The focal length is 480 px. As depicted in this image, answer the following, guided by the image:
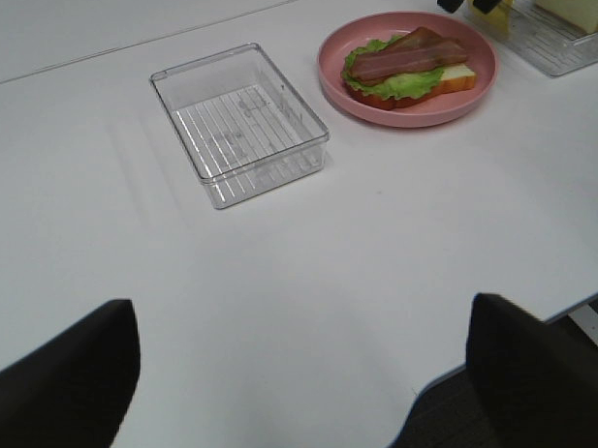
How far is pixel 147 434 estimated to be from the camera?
34.3 cm

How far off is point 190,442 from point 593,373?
31.1 centimetres

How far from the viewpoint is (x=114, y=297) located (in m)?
0.413

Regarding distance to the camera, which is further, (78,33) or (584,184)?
(78,33)

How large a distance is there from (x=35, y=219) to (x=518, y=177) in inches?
18.73

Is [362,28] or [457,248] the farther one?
[362,28]

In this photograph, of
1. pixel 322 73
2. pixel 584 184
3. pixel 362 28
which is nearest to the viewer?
pixel 584 184

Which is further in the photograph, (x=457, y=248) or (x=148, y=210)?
(x=148, y=210)

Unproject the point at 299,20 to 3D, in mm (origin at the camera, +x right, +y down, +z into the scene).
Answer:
(0, -293, 680)

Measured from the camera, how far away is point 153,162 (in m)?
0.515

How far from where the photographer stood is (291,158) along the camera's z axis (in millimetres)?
462

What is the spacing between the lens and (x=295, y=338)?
38.1 cm

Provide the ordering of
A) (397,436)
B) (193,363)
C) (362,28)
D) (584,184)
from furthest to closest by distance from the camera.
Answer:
(362,28), (584,184), (193,363), (397,436)

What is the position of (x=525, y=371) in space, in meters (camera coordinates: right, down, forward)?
(0.045, 0.029, 0.096)

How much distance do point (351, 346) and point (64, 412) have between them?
305mm

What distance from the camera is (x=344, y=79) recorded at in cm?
55.6

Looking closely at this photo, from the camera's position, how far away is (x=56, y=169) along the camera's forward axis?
1.689 ft

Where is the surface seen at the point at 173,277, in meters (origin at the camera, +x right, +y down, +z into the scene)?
(-0.110, 0.047, 0.423)

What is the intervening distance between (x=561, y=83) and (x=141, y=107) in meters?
0.500

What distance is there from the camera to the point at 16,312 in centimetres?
41.0

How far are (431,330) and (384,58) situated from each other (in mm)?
321

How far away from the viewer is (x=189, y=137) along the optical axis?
53.6cm

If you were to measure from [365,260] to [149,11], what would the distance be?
543 millimetres
